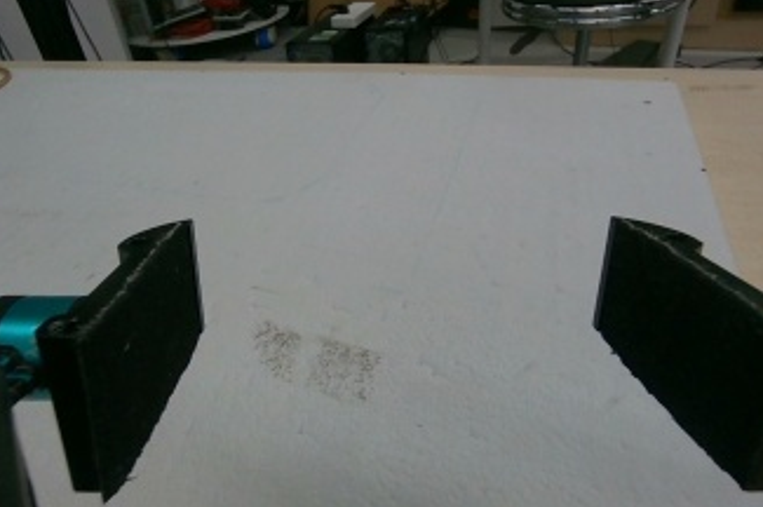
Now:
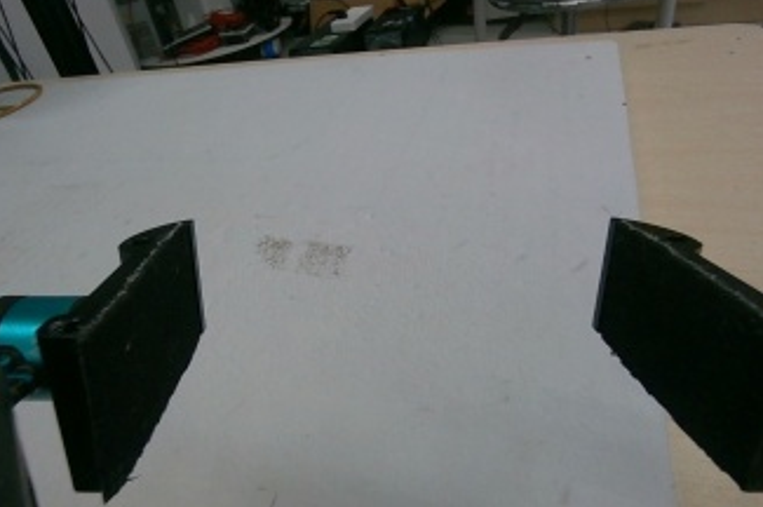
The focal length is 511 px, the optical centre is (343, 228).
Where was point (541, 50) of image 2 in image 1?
[588, 86]
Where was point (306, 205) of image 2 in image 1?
[318, 275]
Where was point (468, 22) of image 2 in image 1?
[471, 26]
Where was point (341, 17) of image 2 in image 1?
[342, 12]
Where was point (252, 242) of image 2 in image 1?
[248, 327]
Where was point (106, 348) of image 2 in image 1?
on the gripper
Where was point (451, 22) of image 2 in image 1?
[453, 24]
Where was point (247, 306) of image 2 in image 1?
[241, 434]
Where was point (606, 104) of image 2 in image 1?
[681, 167]
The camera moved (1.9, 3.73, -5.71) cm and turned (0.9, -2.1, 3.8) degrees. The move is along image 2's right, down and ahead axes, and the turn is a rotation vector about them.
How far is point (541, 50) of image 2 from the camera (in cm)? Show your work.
Same point in image 1: (588, 86)
Lens distortion: small
Corrected for the turn = (588, 86) rotated by (-0.9, 2.1, -3.8) degrees = (600, 75)
Shift in x = 600 - 541 = 59 px
Pixels from centre = 600 - 343 = 257 px
Depth = (focal length * move right - pixels from centre * move ahead) / shift = (511 * 1.9 - 257 * (-5.71)) / 59 = (970.9 - (-1467.47)) / 59 = 2438.37 / 59 = 41.3 cm
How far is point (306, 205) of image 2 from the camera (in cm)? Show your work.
Same point in image 1: (318, 275)
Lens distortion: small
Corrected for the turn = (318, 275) rotated by (-0.9, 2.1, -3.8) degrees = (340, 284)
Shift in y = 284 - 205 = 79 px
Pixels from centre = 284 - 228 = 56 px
Depth = (focal length * move down - pixels from centre * move ahead) / shift = (511 * 3.73 - 56 * (-5.71)) / 79 = (1906.03 - (-319.76)) / 79 = 2225.79 / 79 = 28.2 cm
